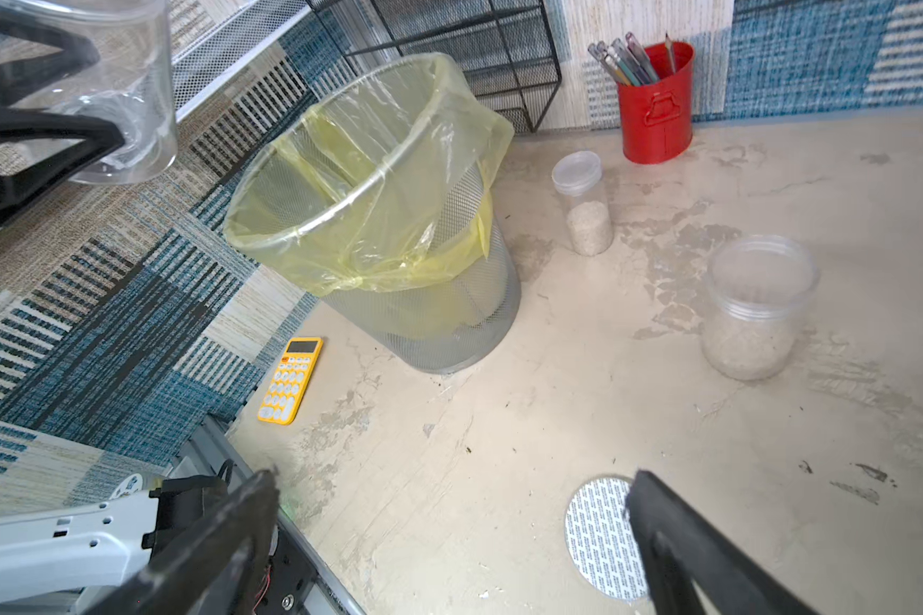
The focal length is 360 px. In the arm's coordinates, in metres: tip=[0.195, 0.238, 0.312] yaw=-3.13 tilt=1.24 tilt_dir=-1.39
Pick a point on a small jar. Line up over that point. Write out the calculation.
Small jar: at (578, 169)
Where the gripper would land: (613, 596)
Offset right in the picture ≈ 0.077 m, after correcting for the viewing angle (in raw pixels, the point is left of the landing spot)
Offset up in the picture ≈ 0.355 m
Picture right, in the arm's axes = (cos(yaw), sin(yaw)) = (cos(-3.13), sin(-3.13)) = (-1.000, -0.012)
Picture up, in the arm's axes = (-sin(yaw), cos(yaw)) = (0.012, -1.000)
Move = offset right × picture right + offset up × picture up = 0.077 × (-1.000, -0.012) + 0.355 × (0.012, -1.000) = (-0.073, -0.356) m
Target = tip + move = (0.195, 0.238) + (-0.073, -0.356) = (0.122, -0.118) m
Distance to move = √((-0.073)² + (-0.356)²) = 0.363 m
Lined up already (within 0.02 m)? 0.363 ≥ 0.02, so no
